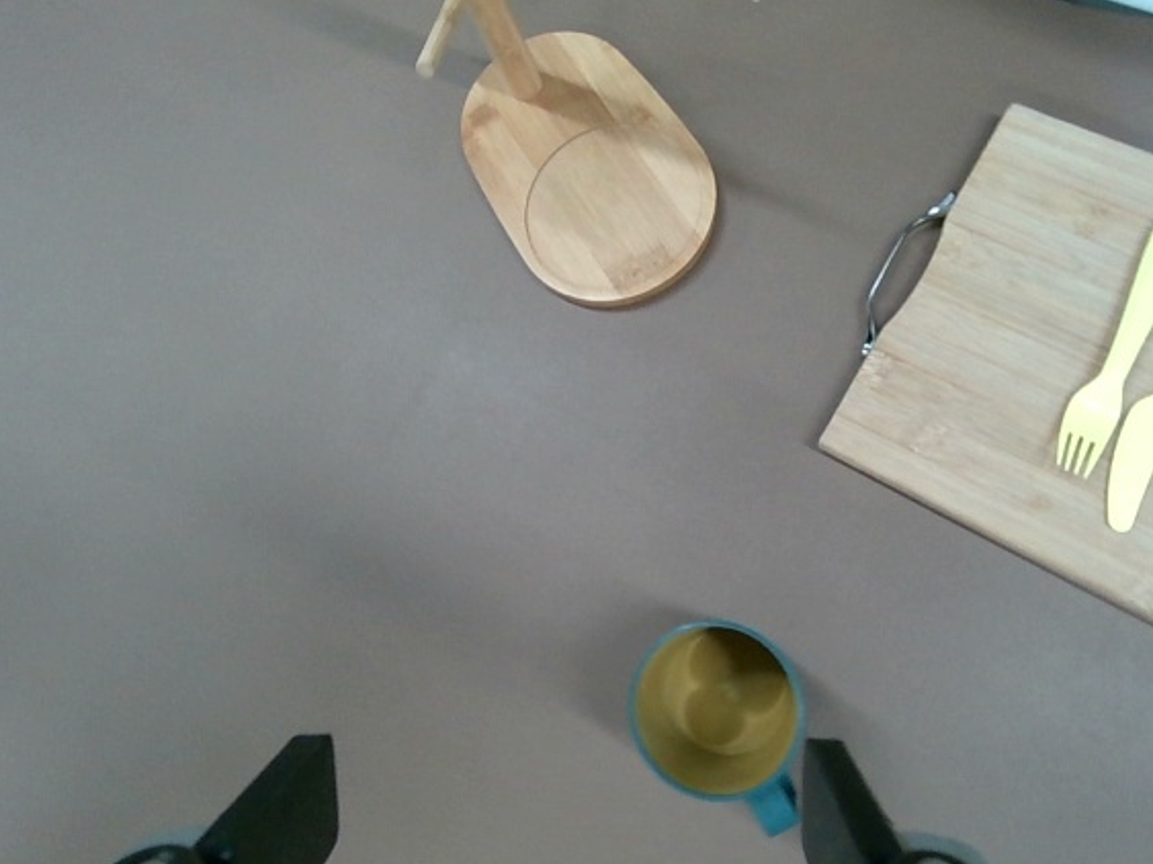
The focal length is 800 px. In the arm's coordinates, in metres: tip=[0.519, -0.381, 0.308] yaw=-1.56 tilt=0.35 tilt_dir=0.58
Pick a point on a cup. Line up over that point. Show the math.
Cup: at (715, 690)
Going straight down, the gripper lands at: (706, 696)
Error right in the picture ~ 0.006 m
Error up in the picture ~ 0.003 m
Picture right, in the arm's axes = (cos(yaw), sin(yaw)) = (cos(-1.56), sin(-1.56)) = (0.011, -1.000)
Picture up, in the arm's axes = (-sin(yaw), cos(yaw)) = (1.000, 0.011)
Move = error right * picture right + error up * picture up = 0.006 * (0.011, -1.000) + 0.003 * (1.000, 0.011) = (0.003, -0.006) m
Goal = tip + move = (0.519, -0.381) + (0.003, -0.006) = (0.522, -0.387) m
Length of the move = sqrt(0.003**2 + (-0.006)**2) = 0.007 m
Lined up before moving (within 0.02 m)? 0.007 < 0.02, so yes
